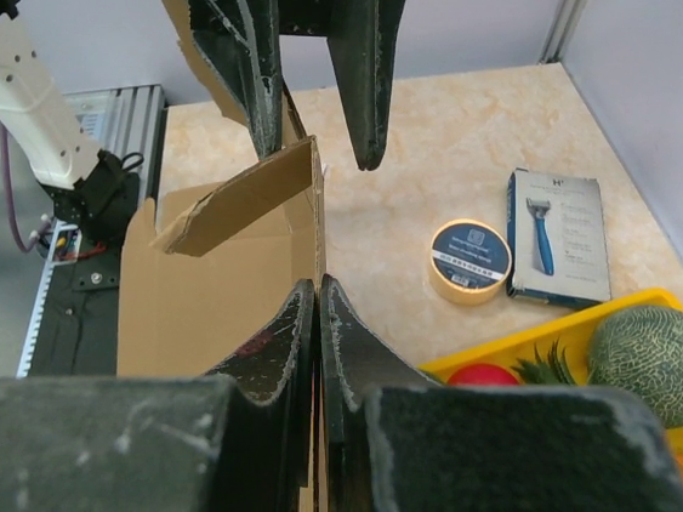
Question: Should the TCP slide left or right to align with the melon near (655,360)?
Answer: Hmm, right.

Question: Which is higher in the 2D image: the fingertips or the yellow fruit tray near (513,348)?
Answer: The fingertips are higher in the 2D image.

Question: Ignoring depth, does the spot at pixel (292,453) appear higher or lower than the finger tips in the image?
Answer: The spot at pixel (292,453) is lower in the image.

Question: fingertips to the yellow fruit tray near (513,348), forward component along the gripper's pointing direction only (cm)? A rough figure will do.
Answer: About 14 cm along the axis.

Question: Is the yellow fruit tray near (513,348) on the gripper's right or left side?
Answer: Right, that's it.

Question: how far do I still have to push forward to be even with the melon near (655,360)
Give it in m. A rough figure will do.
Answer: I'd say 0.10 m.

